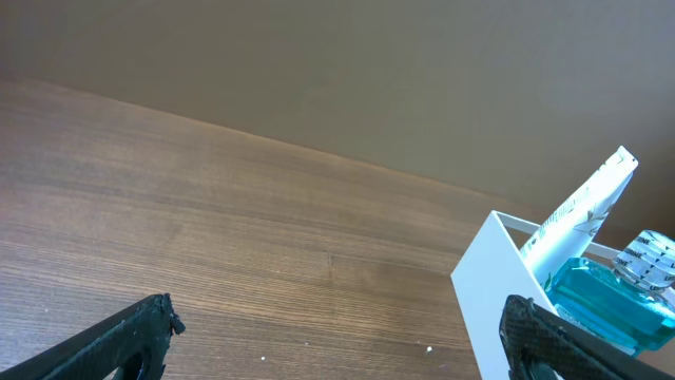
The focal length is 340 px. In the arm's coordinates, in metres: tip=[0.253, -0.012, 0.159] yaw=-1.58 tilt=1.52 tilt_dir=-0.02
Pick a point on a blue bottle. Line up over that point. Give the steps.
Blue bottle: pixel (608, 299)
Going straight down, the gripper lands: below the picture
Offset right in the picture ≈ 0.235 m
Offset up in the picture ≈ 0.120 m
Picture right, in the arm's axes = (cos(yaw), sin(yaw)) = (cos(-1.58), sin(-1.58)) = (-0.009, -1.000)
Picture up, in the arm's axes = (-sin(yaw), cos(yaw)) = (1.000, -0.009)
Move = offset right · picture right + offset up · picture up = 0.235 · (-0.009, -1.000) + 0.120 · (1.000, -0.009) = (0.118, -0.236) m
New position = tip + move = (0.253, -0.012) + (0.118, -0.236) = (0.371, -0.248) m
Length of the move = √(0.118² + (-0.236)²) = 0.264 m
Lined up already (within 0.02 m)? 0.264 ≥ 0.02, so no
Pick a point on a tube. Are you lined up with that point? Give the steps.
Tube: pixel (559, 242)
Going straight down, the gripper lands: below the picture
Offset right in the picture ≈ 0.216 m
Offset up in the picture ≈ 0.171 m
Picture right, in the arm's axes = (cos(yaw), sin(yaw)) = (cos(-1.58), sin(-1.58)) = (-0.009, -1.000)
Picture up, in the arm's axes = (-sin(yaw), cos(yaw)) = (1.000, -0.009)
Move = offset right · picture right + offset up · picture up = 0.216 · (-0.009, -1.000) + 0.171 · (1.000, -0.009) = (0.169, -0.218) m
New position = tip + move = (0.253, -0.012) + (0.169, -0.218) = (0.422, -0.230) m
Length of the move = √(0.169² + (-0.218)²) = 0.276 m
Lined up (within 0.02 m)? 0.276 ≥ 0.02, so no
